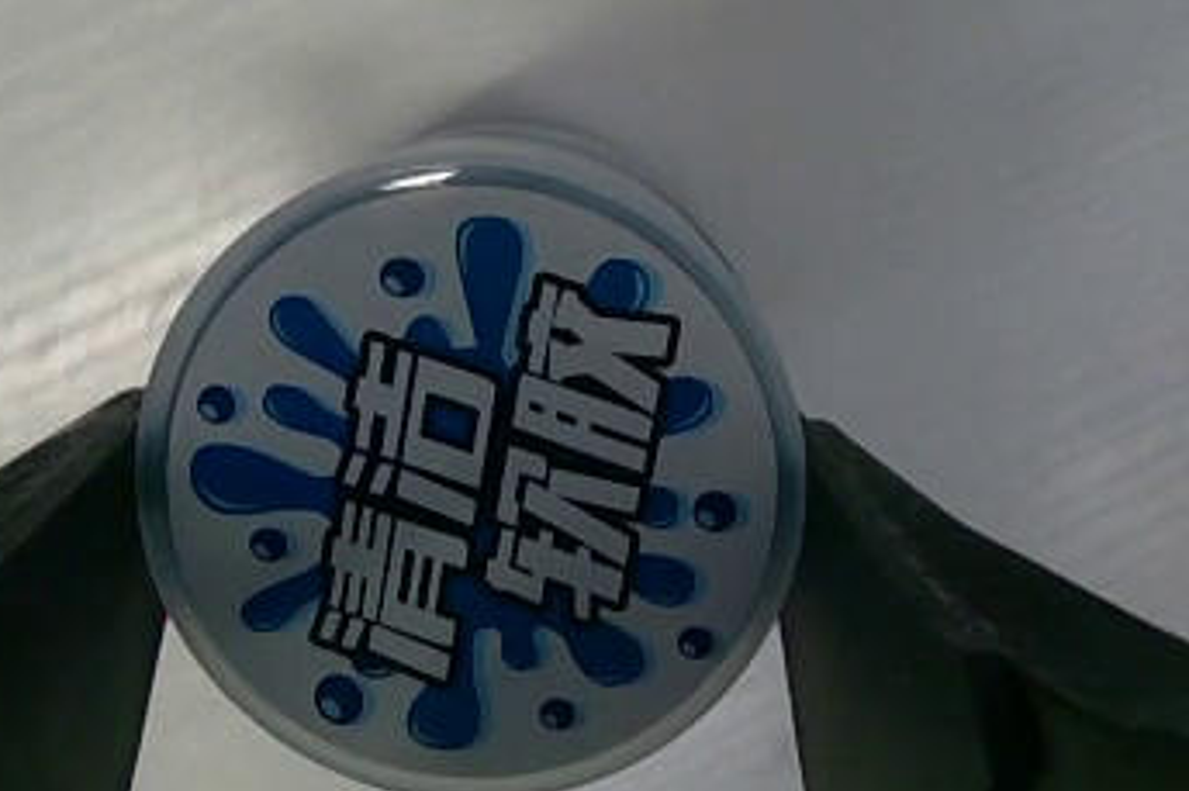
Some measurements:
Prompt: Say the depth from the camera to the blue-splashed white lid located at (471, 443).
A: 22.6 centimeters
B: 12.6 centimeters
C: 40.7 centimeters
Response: B

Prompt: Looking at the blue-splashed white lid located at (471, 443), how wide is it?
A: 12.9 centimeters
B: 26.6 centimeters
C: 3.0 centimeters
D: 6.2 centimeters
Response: D

